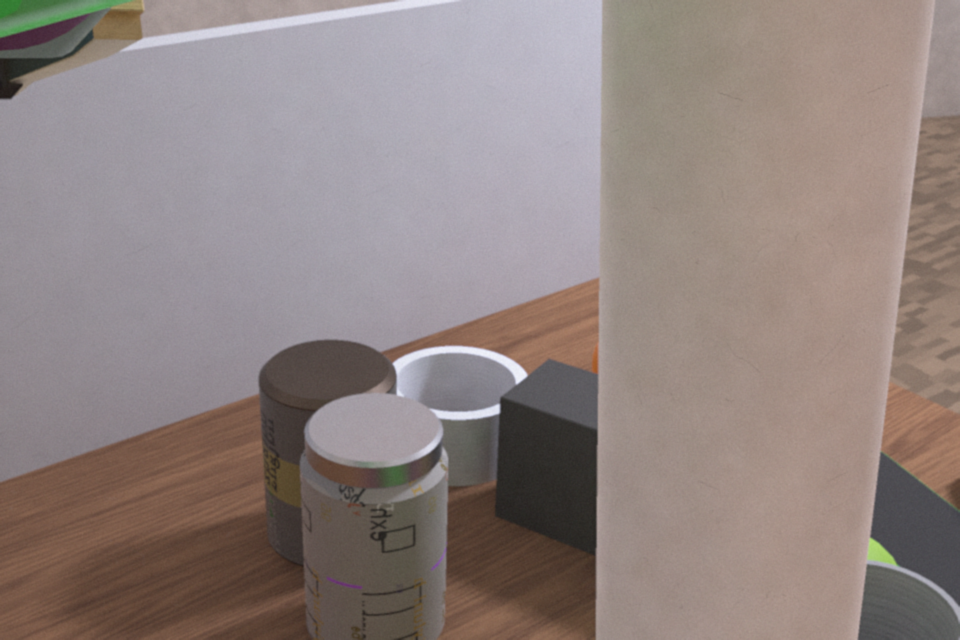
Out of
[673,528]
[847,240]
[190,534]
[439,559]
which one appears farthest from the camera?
[190,534]

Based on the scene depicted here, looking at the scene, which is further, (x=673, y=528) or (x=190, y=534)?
(x=190, y=534)

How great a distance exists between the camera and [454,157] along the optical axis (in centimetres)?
89.3

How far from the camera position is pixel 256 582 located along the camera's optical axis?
678mm

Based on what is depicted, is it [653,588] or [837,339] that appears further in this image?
[653,588]

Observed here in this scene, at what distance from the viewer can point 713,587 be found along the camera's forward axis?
0.346 m

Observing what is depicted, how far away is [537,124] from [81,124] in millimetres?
356

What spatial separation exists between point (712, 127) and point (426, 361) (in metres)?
0.535

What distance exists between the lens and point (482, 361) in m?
0.817

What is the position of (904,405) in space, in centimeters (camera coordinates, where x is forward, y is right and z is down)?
(87.0, 29.7, 6.0)

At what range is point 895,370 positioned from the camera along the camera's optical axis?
2874mm

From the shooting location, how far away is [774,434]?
324 mm

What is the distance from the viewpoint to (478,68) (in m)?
0.876

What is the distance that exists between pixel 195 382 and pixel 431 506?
0.288 meters

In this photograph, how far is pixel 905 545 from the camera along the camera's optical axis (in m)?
0.712

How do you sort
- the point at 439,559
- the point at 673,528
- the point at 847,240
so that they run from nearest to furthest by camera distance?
the point at 847,240 → the point at 673,528 → the point at 439,559

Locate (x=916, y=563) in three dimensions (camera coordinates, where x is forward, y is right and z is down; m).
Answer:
(0.697, 0.245, 0.136)

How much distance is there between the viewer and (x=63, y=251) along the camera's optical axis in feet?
2.380

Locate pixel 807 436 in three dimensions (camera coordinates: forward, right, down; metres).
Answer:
(0.325, 0.086, 0.030)

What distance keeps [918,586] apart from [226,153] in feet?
1.549

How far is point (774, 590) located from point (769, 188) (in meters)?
0.118

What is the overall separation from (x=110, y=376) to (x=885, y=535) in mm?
478

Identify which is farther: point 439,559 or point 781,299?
point 439,559
